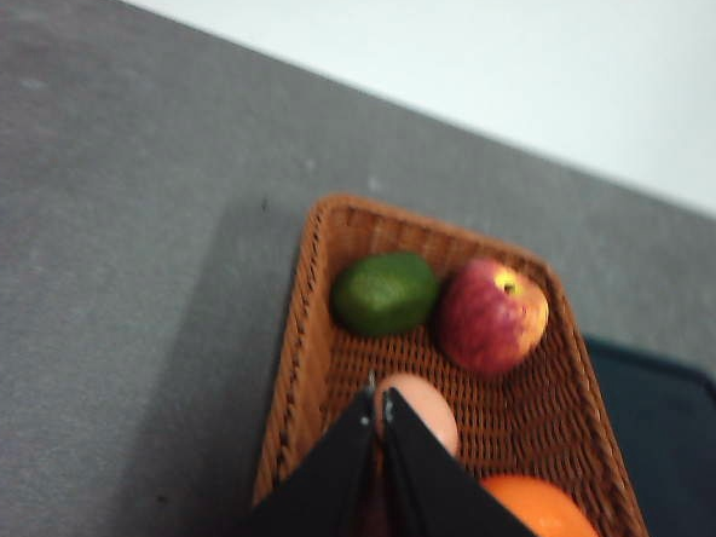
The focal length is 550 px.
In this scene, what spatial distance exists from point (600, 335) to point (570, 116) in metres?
0.33

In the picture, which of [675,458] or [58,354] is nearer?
[58,354]

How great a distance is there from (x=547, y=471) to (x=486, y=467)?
0.118 ft

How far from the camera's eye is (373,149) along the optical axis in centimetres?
59.1

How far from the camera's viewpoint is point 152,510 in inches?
10.72

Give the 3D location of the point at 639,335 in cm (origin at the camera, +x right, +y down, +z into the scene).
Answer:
(26.3, 6.3, 50.5)

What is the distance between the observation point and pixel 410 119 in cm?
67.8

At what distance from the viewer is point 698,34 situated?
0.61 meters

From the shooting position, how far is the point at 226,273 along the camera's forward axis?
395mm

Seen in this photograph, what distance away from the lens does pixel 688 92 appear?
2.159 feet

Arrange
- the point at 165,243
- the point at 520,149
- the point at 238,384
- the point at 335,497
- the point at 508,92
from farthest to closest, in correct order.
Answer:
the point at 520,149 > the point at 508,92 > the point at 165,243 > the point at 238,384 > the point at 335,497

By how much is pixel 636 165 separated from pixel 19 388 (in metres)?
0.73

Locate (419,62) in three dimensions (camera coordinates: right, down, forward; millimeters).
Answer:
(73, -247, 658)

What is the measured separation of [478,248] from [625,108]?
40.4 centimetres

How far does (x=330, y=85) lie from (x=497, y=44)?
7.93 inches

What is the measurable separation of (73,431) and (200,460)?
0.211ft

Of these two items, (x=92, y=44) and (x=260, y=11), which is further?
(x=260, y=11)

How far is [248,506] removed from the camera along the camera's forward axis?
0.942 feet

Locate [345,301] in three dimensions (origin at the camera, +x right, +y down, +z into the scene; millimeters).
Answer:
(-8, 21, 346)

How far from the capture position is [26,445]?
0.902ft

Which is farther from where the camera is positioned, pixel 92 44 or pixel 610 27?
pixel 610 27

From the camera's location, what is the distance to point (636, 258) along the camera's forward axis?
61.1cm

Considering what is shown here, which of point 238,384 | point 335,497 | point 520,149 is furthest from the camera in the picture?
point 520,149
